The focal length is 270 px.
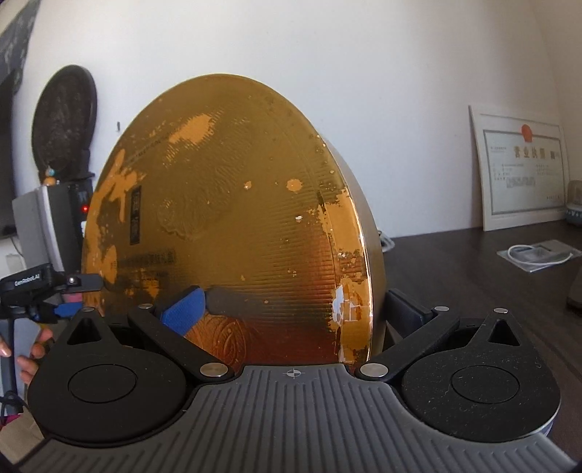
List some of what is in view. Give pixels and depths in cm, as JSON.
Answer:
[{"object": "worktop", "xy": [473, 269], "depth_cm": 40.1}]

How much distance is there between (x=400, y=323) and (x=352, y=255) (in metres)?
0.04

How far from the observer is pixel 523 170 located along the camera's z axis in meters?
0.52

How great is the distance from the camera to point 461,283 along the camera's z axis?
0.37 metres

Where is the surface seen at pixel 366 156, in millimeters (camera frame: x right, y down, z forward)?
(158, -174, 588)

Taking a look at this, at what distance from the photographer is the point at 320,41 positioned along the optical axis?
51.8cm

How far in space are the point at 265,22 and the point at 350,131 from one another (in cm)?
34.8

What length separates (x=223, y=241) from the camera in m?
0.14

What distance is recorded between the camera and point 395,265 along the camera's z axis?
47.8 centimetres

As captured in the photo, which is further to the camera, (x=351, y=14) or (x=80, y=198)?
(x=80, y=198)

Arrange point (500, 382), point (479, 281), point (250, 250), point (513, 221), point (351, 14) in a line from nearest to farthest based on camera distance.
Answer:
point (500, 382), point (250, 250), point (479, 281), point (351, 14), point (513, 221)

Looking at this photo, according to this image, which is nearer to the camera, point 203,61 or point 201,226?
point 201,226

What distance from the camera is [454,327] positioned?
0.08 metres

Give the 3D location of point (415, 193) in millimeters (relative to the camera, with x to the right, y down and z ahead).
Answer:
(282, -93, 599)

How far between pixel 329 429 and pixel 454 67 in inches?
29.94

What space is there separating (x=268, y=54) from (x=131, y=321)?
0.64 m

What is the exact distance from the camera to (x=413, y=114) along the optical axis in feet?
1.81

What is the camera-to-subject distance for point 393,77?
20.97 inches
